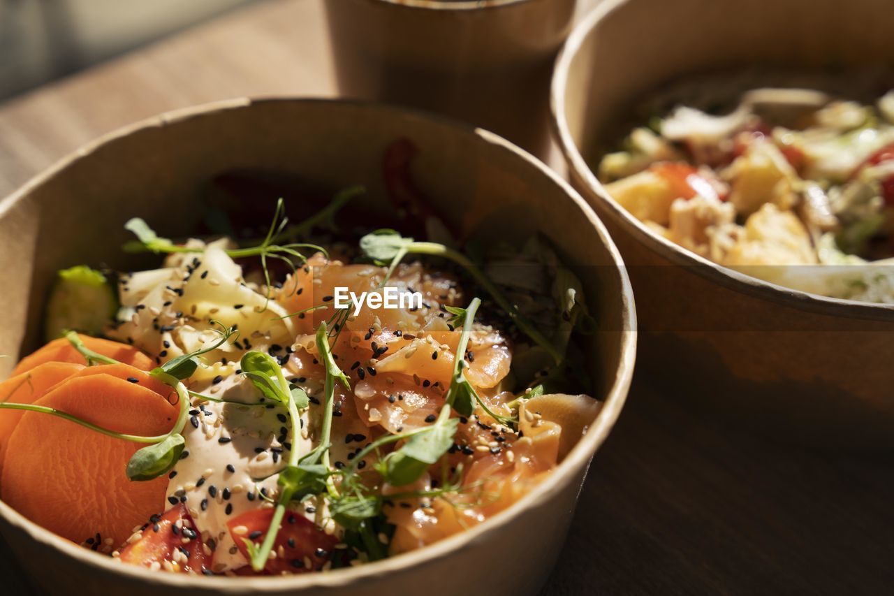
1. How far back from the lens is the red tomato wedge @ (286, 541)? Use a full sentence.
Along the camera's viewing axis, the red tomato wedge @ (286, 541) is 26.7 centimetres out.
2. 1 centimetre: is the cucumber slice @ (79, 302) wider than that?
yep
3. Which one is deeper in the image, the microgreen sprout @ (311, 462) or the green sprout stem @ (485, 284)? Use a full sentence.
Checking the green sprout stem @ (485, 284) against the microgreen sprout @ (311, 462), the farther from the camera turns out to be the green sprout stem.
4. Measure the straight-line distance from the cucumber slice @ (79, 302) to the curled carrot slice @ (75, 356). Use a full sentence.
Going straight from the cucumber slice @ (79, 302) to the curled carrot slice @ (75, 356) covers 2.6 centimetres.
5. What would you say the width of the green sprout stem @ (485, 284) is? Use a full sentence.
The real-world width of the green sprout stem @ (485, 284) is close to 0.3 centimetres.
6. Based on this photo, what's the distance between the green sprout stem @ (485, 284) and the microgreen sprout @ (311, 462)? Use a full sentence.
The green sprout stem @ (485, 284) and the microgreen sprout @ (311, 462) sit about 7.5 centimetres from each other.
